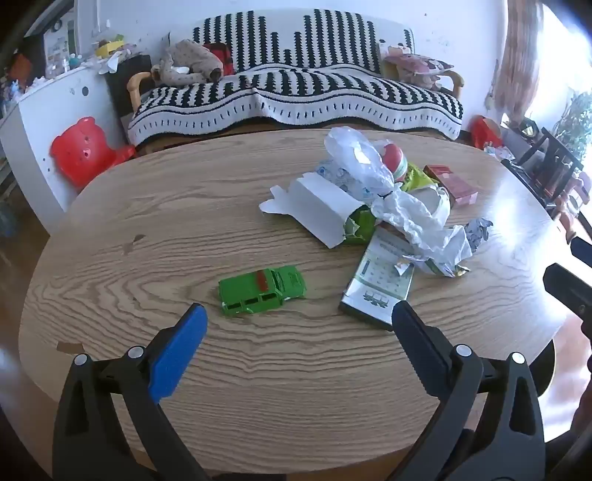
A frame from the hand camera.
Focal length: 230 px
I want to know how far the torn white box located at 318,207 is from the camera.
a. 5.9cm b. 24.9cm c. 51.2cm d. 12.1cm
b
In this picture, how far from the camera is the green toy car located at 262,291?
a. 27.3cm b. 19.0cm
b
Straight-line distance, the torn white box located at 318,207 to the flat printed carton located at 380,285?
a. 84.3cm b. 10.8cm c. 21.4cm d. 42.4cm
b
Calculate the distance from the red card box located at 451,183 to the green toy car located at 262,291.
a. 33.4cm b. 50.6cm c. 76.6cm
a
Tell me the distance between the camera and pixel 180,114.
a. 45.5cm b. 76.5cm c. 16.1cm d. 27.0cm
b
closest to cam between the flat printed carton located at 380,285 and the striped sofa located at 296,92?
a. the striped sofa b. the flat printed carton
b
